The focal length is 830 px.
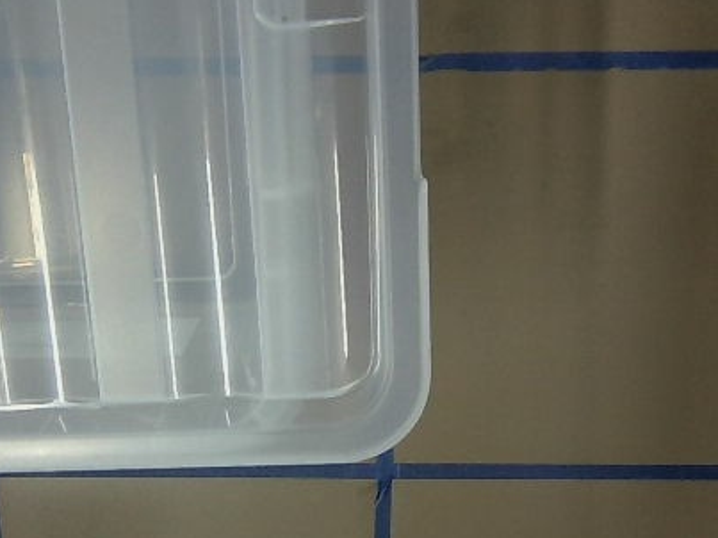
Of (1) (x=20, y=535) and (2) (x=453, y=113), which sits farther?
(1) (x=20, y=535)

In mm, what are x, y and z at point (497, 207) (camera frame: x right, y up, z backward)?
(78, 35, -473)

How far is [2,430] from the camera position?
1.022 ft

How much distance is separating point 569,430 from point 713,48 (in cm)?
22.8

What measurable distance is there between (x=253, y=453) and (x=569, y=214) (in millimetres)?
250

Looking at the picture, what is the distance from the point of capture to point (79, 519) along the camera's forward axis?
1.662ft

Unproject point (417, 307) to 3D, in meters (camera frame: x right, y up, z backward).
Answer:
(0.021, -0.014, -0.298)

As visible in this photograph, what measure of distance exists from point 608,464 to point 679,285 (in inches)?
4.51

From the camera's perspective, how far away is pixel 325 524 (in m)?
0.508

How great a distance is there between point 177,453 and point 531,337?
0.249 meters

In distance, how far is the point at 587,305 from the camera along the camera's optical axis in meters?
0.484

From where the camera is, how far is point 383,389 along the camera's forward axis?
29.8 cm

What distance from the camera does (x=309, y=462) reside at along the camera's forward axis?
0.308 m

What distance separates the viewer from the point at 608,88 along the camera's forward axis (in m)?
0.462

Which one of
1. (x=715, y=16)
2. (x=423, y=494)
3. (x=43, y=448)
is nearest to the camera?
(x=43, y=448)

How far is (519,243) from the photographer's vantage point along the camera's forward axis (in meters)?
0.477

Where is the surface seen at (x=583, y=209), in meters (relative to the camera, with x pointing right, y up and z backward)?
(0.126, 0.033, -0.474)

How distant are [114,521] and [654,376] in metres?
0.340

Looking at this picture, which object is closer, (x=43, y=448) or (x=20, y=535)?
(x=43, y=448)

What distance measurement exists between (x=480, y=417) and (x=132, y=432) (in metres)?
0.247

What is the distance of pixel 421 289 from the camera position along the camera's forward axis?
0.977 ft

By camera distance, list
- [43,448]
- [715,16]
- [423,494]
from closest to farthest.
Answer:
[43,448] < [715,16] < [423,494]

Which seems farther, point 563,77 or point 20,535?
point 20,535
